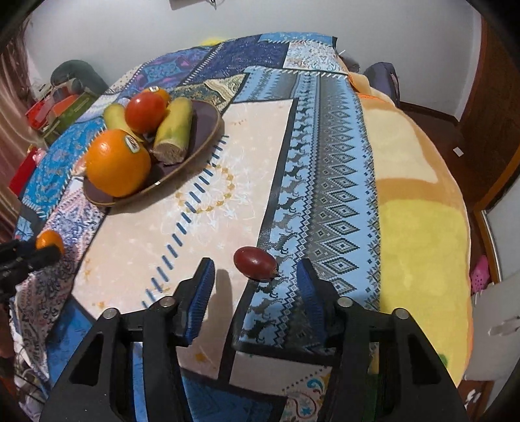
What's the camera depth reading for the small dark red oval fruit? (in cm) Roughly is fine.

12

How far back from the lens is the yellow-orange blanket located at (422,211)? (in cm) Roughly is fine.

13

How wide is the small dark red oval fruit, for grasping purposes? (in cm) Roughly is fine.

2

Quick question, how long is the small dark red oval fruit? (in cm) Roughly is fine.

3

